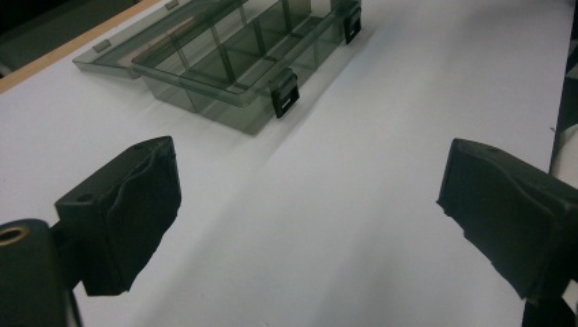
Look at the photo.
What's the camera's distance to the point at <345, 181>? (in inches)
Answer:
7.5in
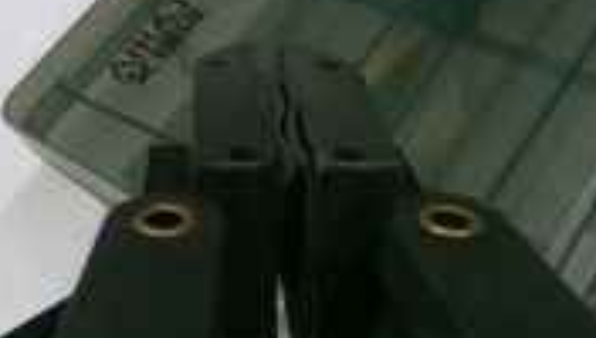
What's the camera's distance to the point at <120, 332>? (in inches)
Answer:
2.4in
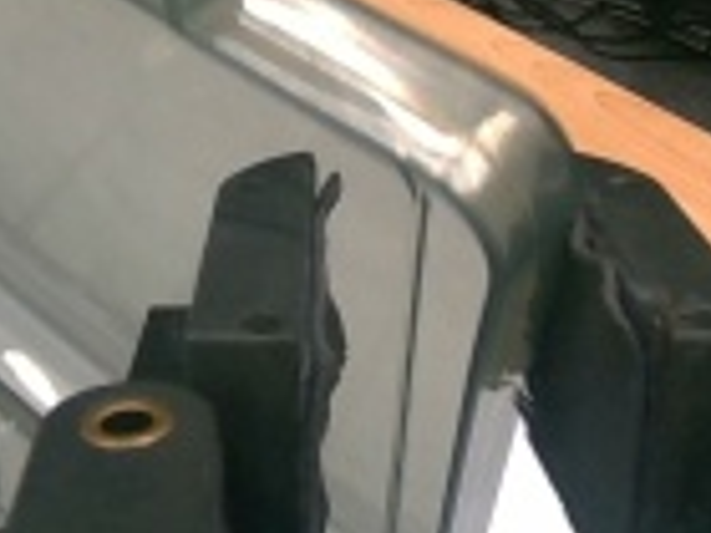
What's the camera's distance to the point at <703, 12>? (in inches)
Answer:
71.0in
